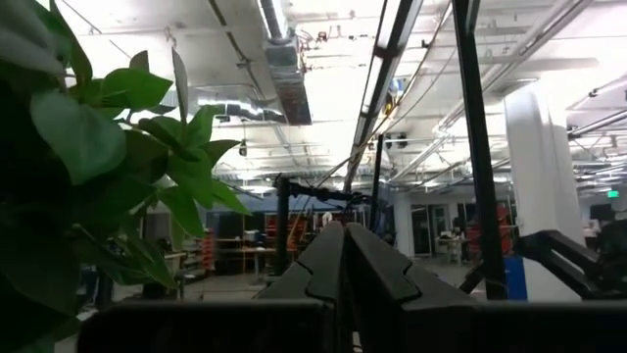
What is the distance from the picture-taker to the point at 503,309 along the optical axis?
3.4 cm

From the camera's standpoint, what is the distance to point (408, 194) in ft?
17.61

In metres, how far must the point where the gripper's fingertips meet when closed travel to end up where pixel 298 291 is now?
0.05

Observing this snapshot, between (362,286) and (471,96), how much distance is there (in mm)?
883

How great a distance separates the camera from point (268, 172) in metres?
5.57

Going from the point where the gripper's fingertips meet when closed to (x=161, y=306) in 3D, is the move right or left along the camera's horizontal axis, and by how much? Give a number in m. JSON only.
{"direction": "left", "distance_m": 0.027}

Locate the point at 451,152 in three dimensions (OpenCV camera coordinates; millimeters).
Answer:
(2213, -456, 5203)

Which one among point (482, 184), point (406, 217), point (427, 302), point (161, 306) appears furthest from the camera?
point (406, 217)

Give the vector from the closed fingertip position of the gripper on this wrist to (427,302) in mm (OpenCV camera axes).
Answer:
(10, 3, -53)

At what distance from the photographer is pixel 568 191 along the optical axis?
11.491 feet

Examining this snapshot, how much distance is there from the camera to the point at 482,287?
0.76m

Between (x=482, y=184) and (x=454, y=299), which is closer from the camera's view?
(x=454, y=299)

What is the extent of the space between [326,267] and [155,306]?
42 millimetres

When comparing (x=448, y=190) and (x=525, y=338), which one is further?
(x=448, y=190)

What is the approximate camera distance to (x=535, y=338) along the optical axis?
3.5 centimetres

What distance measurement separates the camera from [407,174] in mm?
5444

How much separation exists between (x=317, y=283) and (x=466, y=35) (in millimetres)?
986

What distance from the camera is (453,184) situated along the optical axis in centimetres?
533.0

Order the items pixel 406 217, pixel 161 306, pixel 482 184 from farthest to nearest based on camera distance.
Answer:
pixel 406 217 → pixel 482 184 → pixel 161 306

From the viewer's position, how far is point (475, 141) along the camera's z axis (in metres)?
0.81

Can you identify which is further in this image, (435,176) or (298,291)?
(435,176)

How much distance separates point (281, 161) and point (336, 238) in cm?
552.8

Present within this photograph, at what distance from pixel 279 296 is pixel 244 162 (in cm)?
569.0

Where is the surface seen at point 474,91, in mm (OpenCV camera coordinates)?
(417, -233, 832)

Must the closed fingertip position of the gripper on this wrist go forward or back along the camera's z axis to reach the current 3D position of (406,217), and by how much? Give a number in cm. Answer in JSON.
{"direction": "forward", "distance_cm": 518.0}

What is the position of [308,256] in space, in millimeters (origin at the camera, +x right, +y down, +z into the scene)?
(-2, 18, 77)

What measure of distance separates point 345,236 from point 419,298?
0.120 ft
